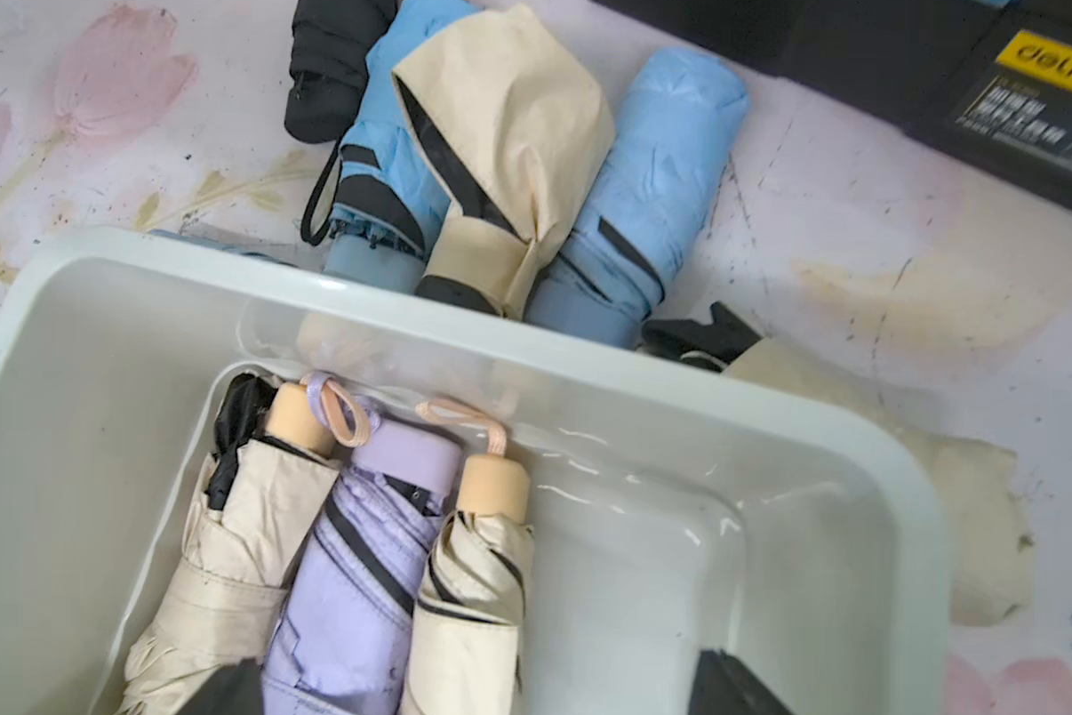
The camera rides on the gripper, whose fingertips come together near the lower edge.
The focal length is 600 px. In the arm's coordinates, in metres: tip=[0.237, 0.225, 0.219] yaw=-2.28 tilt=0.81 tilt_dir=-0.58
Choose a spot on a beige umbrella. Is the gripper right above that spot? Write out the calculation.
Beige umbrella: at (460, 661)
Spot straight below the gripper: (526, 625)
Offset right in the image: about -0.024 m
Offset up in the image: about -0.012 m
Image right, in the arm's axes = (cos(yaw), sin(yaw)) = (cos(-2.28), sin(-2.28)) = (-0.651, -0.759)
Image up, in the arm's axes = (-sin(yaw), cos(yaw)) = (0.759, -0.651)
Move = offset right * image right + offset up * image up = -0.024 * (-0.651, -0.759) + (-0.012) * (0.759, -0.651) = (0.007, 0.026) m
New position = tip + move = (0.237, 0.225) + (0.007, 0.026) = (0.244, 0.251) m
Length of the move = sqrt(0.007^2 + 0.026^2) = 0.027 m
Lined up (within 0.02 m)? 0.027 >= 0.02, so no
